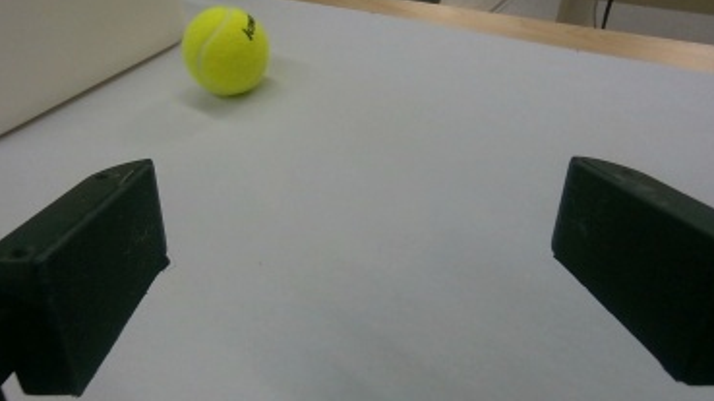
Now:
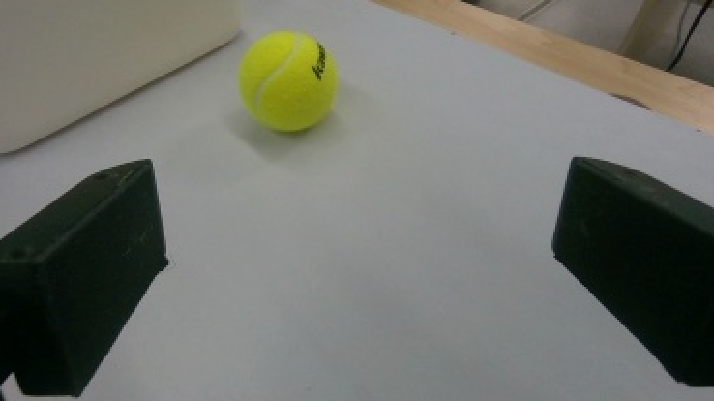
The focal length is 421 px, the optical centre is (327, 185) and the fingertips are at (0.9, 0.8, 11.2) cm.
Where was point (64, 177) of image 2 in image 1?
[34, 166]
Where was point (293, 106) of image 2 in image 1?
[231, 64]
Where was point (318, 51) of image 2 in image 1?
[247, 18]
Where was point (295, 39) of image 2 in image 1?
[226, 10]
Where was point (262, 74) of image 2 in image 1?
[201, 39]
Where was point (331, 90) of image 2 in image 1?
[264, 51]
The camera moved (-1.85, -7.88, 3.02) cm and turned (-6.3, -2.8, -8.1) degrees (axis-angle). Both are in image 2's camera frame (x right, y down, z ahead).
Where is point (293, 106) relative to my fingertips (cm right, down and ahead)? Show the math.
Match in image 1: (231, 64)
Lens distortion: small
With the camera's turn undone = (231, 64) rotated by (6.3, 2.8, 8.1) degrees = (271, 2)
Disparity in y = 2 - 106 = -104 px
Pixels from centre = 2 - 185 = -183 px
Depth = (focal length * move down - pixels from centre * move ahead) / disparity = (421 * (-7.88) - (-183) * 3.02) / (-104) = (-3317.48 - (-552.66)) / (-104) = -2764.82 / (-104) = 26.6 cm
Right of the camera = (x - centre x) * depth / focal length = (293 - 327) * 26.6 / 421 = -2.1 cm
Down from the camera = (y - centre y) * depth / focal length = (106 - 185) * 26.6 / 421 = -5.0 cm
Offset = (right, down, depth) - fingertips = (-2.1, -5.0, 26.6) - (0.9, 0.8, 11.2) = (-3.0, -5.8, 15.4) cm
Would the fingertips close on that exact spot? no
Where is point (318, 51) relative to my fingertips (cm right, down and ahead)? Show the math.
Match in image 1: (247, 18)
Lens distortion: small
With the camera's turn undone = (247, 18) rotated by (6.3, 2.8, 8.1) degrees = (293, -46)
Disparity in y = -46 - 51 = -97 px
Pixels from centre = -46 - 185 = -231 px
Depth = (focal length * move down - pixels from centre * move ahead) / disparity = (421 * (-7.88) - (-231) * 3.02) / (-97) = (-3317.48 - (-697.62)) / (-97) = -2619.86 / (-97) = 27.0 cm
Right of the camera = (x - centre x) * depth / focal length = (318 - 327) * 27.0 / 421 = -0.6 cm
Down from the camera = (y - centre y) * depth / focal length = (51 - 185) * 27.0 / 421 = -8.6 cm
Offset = (right, down, depth) - fingertips = (-0.6, -8.6, 27.0) - (0.9, 0.8, 11.2) = (-1.5, -9.4, 15.8) cm
Would the fingertips close on that exact spot? no
